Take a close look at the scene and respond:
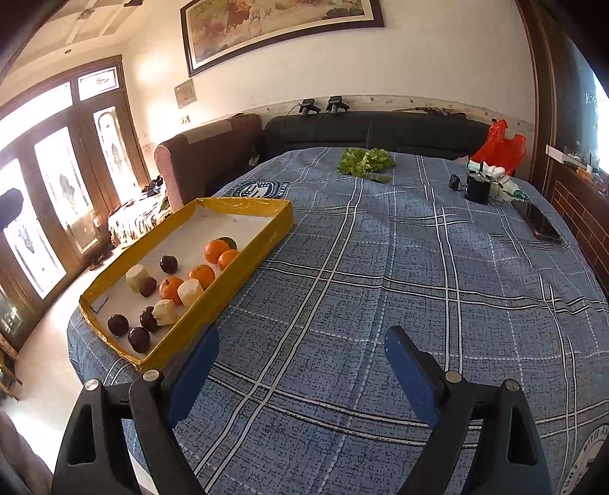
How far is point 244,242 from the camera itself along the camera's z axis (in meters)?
0.352

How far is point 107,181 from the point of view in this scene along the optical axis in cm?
210.2

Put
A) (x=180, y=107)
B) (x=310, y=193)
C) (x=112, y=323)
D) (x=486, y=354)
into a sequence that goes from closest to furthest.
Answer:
(x=486, y=354)
(x=112, y=323)
(x=310, y=193)
(x=180, y=107)

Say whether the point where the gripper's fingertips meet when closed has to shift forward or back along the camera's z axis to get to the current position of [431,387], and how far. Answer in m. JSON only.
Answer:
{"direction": "back", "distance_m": 0.068}

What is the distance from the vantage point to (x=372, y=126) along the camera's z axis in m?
1.284

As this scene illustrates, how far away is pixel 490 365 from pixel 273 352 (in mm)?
205

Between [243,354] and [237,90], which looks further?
[237,90]

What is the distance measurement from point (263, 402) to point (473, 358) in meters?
0.188

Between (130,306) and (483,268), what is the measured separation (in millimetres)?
484

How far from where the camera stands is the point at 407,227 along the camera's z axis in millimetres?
333

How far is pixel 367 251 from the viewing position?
0.300 m

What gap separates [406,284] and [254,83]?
2094 millimetres

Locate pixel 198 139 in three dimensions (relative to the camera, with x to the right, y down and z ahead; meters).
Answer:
(-0.652, -0.786, 1.238)

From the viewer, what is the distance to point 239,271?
0.855ft

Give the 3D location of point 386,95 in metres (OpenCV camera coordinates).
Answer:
(0.610, -1.189, 1.264)

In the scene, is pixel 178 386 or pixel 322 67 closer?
pixel 178 386

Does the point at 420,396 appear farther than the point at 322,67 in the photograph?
No

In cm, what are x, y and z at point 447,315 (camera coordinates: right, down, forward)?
(15.0, 5.3, 20.1)

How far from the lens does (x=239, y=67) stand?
4.798 feet

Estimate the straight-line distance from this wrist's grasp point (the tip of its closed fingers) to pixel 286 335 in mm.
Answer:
92

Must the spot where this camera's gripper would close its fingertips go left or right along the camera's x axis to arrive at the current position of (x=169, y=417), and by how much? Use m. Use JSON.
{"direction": "left", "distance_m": 0.042}

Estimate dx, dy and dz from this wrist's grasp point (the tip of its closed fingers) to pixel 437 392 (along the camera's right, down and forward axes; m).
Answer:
(0.044, 0.006, -0.071)

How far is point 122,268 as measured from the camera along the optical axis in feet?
1.014

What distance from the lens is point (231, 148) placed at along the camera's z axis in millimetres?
1500

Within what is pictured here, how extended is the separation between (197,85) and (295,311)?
256.1 cm

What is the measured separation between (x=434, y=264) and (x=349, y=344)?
0.153 meters

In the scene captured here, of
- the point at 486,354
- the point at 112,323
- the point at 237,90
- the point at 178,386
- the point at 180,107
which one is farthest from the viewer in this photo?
the point at 180,107
